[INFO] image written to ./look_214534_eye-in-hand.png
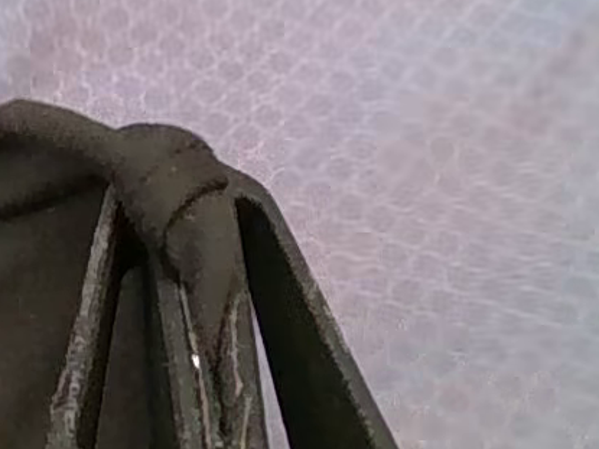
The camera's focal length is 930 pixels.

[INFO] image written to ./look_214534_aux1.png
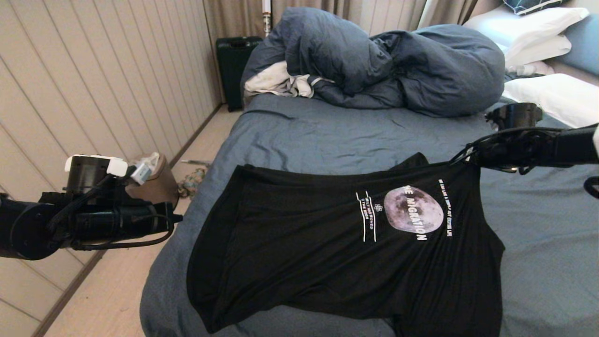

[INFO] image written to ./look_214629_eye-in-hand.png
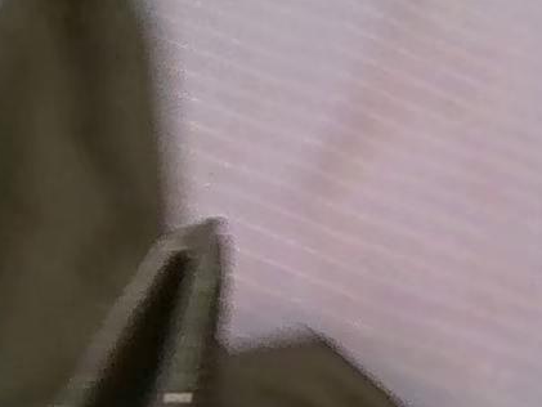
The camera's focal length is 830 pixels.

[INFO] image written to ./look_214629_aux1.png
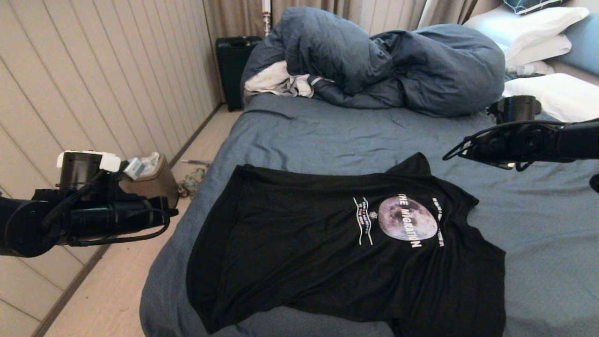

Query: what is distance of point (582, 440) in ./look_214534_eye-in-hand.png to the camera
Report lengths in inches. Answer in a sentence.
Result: Measured from the camera, point (582, 440) in ./look_214534_eye-in-hand.png is 8.9 inches away.
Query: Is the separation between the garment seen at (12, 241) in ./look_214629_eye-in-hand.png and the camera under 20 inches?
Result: Yes
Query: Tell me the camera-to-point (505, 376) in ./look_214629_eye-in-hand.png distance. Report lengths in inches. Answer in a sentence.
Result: From the lens, point (505, 376) in ./look_214629_eye-in-hand.png is about 8.8 inches away.
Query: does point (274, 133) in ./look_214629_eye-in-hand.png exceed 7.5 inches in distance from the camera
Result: Yes
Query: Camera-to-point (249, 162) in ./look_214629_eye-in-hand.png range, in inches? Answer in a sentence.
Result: The camera is separated from point (249, 162) in ./look_214629_eye-in-hand.png by 9.9 inches.
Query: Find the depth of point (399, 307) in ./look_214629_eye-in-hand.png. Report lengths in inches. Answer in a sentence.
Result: Point (399, 307) in ./look_214629_eye-in-hand.png appears at a camera distance of 9.2 inches.
